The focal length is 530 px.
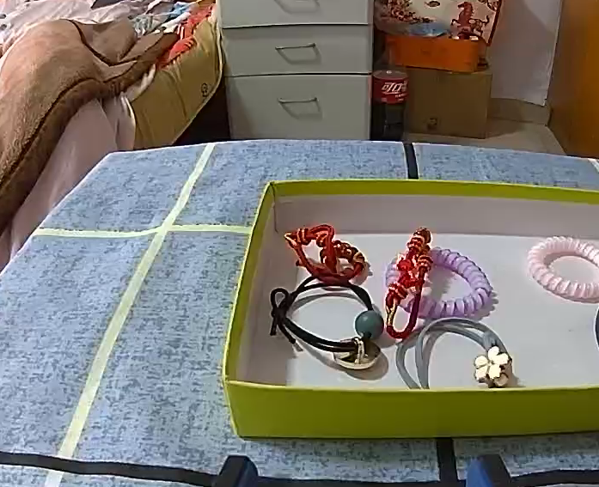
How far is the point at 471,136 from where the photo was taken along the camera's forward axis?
161.6 centimetres

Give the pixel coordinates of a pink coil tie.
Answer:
[572,267]

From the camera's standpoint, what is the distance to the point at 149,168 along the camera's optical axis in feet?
1.303

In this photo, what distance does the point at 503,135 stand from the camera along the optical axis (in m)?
1.627

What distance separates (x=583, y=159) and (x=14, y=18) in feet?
5.426

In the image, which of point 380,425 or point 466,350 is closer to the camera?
point 380,425

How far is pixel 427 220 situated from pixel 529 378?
0.396 feet

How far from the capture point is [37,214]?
61.0cm

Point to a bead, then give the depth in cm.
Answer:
(326, 319), 25.2 cm

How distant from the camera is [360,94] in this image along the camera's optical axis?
1351mm

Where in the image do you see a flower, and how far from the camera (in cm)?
[459,353], 22.7 cm

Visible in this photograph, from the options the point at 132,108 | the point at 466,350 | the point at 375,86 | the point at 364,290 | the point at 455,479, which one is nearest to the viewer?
the point at 455,479

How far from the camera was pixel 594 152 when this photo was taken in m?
1.262

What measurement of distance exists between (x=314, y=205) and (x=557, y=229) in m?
0.148

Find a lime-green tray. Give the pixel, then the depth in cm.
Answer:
[506,409], 17.7 cm

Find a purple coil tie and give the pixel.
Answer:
(455, 290)

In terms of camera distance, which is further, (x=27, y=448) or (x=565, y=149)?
(x=565, y=149)

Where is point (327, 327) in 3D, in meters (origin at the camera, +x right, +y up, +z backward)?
(0.013, -0.040, -0.247)

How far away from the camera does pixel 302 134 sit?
4.713 ft

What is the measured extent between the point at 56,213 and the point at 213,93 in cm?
102.0

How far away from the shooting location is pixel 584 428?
0.599 feet

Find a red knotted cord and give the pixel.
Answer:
(326, 250)

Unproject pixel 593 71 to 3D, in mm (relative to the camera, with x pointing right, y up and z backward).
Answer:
(770, 500, -1227)
